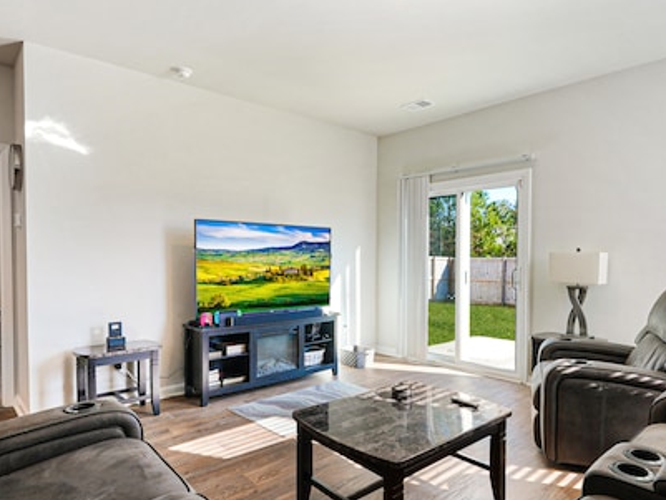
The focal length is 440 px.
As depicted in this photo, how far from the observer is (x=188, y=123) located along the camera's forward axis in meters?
4.09

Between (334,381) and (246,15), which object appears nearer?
(246,15)

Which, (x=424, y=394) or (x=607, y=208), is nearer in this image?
(x=424, y=394)

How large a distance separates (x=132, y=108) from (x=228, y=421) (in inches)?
103

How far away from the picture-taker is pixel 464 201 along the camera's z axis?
184 inches

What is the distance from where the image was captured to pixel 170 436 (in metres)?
3.02

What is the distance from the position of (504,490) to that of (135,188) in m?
3.46

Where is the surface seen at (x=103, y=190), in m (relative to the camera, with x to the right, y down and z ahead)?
(-1.79, -0.46, 3.67)

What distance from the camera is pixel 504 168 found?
14.0 ft

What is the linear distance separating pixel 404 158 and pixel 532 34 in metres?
2.40

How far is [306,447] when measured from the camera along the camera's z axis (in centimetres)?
202

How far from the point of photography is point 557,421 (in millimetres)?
2330

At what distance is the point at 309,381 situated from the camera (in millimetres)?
4286

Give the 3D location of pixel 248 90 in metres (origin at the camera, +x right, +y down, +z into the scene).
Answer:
(-0.74, -1.43, 4.14)

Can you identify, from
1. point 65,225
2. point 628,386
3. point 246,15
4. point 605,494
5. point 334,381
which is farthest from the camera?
point 334,381

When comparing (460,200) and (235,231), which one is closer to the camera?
(235,231)

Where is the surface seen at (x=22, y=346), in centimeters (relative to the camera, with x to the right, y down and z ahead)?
(-230, 73, 347)

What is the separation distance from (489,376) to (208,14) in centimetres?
390

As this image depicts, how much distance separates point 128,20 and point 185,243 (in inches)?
69.7

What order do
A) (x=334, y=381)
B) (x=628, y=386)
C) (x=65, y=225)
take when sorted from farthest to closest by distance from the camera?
(x=334, y=381), (x=65, y=225), (x=628, y=386)

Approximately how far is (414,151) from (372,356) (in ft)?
7.93

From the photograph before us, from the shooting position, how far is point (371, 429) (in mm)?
1916

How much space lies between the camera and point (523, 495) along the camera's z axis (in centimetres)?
211
